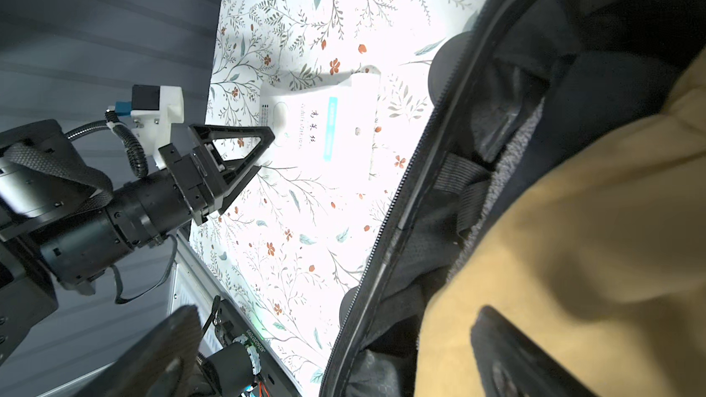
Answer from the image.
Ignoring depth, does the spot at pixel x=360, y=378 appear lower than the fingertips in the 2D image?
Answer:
Yes
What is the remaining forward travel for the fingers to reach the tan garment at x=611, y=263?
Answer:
0.7 cm
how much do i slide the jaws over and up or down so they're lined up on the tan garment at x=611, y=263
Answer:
Right by 9.3 cm, up by 1.7 cm
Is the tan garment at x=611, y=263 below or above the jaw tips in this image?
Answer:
Above
